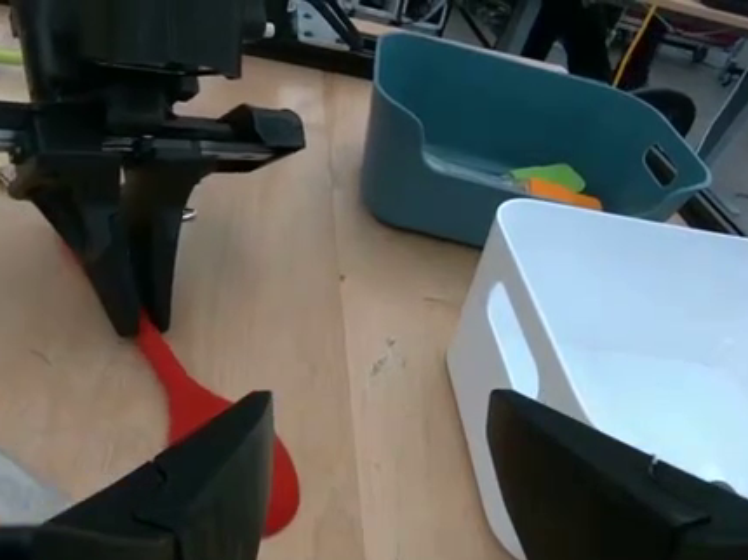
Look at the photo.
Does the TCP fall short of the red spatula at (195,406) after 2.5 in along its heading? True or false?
True.
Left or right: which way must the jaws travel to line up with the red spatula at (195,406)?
Left.
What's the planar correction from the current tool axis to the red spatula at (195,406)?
Left 2.5 in, down 2.4 in.
